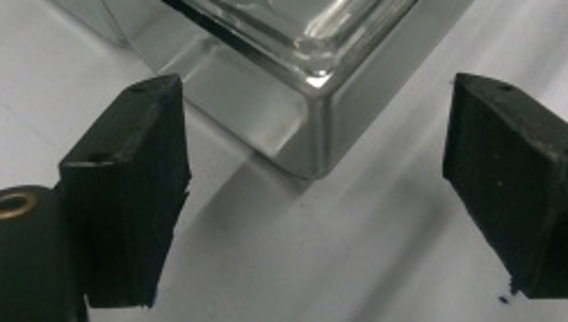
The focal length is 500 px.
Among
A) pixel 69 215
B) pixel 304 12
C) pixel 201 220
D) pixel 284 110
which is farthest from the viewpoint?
pixel 304 12

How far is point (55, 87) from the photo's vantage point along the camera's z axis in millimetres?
130

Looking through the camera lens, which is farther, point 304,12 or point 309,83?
point 304,12

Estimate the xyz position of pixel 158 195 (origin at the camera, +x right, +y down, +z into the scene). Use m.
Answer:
(-0.021, 0.006, 0.082)

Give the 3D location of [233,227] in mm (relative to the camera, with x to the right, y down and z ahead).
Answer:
(-11, 15, 111)

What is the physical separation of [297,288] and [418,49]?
0.059 meters

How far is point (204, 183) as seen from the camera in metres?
0.116

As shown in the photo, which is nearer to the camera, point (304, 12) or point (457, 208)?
point (457, 208)

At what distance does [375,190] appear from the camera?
112 millimetres

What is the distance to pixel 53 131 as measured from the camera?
0.409 ft

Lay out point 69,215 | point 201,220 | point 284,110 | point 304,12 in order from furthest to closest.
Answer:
point 304,12 → point 201,220 → point 284,110 → point 69,215

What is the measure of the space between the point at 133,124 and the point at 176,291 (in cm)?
4.3

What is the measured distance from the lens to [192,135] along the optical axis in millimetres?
122

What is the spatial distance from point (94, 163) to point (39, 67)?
0.080m

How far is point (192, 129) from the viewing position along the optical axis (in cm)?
12.2

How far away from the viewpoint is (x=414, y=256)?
106mm

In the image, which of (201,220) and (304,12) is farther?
(304,12)

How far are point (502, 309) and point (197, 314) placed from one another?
0.205ft

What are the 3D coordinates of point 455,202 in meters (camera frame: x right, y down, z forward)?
(0.038, 0.009, 0.110)

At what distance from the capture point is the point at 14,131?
12.6 cm

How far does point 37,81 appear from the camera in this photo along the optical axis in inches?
5.18

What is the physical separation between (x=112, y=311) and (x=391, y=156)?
70 millimetres

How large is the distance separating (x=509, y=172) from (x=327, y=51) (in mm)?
35
